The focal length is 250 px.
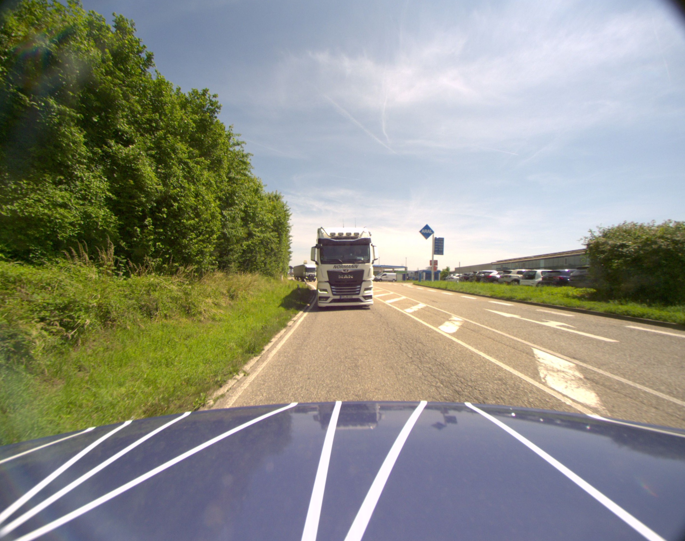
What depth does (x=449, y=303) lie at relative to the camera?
538 inches

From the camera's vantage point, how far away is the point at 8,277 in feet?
14.0

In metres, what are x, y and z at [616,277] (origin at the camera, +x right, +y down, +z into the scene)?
(10.83, 0.30, 10.08)

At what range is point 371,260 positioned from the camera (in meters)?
12.3

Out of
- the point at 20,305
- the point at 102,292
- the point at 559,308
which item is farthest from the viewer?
the point at 559,308

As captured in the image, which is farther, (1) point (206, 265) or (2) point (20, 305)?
(1) point (206, 265)

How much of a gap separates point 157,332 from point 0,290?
94.6 inches

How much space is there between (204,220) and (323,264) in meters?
4.70

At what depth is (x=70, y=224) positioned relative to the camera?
5.50 m

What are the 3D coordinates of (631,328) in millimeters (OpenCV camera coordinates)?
(8252, 1654, 7265)

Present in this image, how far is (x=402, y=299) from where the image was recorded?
1564 cm

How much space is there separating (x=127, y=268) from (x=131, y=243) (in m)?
1.20

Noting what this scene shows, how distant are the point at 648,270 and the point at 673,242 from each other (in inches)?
43.4

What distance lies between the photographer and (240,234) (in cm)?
1310

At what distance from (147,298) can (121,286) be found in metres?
0.95

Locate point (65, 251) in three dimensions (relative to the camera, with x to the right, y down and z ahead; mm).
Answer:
(-6473, -429, 5797)

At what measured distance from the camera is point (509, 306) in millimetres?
12420

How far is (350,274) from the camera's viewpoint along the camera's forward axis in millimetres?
11875

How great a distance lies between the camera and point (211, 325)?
7512 mm

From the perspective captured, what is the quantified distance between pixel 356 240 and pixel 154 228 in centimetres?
785

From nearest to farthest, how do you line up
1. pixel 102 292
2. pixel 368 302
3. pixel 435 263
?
pixel 102 292
pixel 368 302
pixel 435 263

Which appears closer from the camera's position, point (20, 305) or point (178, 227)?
point (20, 305)

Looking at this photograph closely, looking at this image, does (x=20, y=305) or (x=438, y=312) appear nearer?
(x=20, y=305)
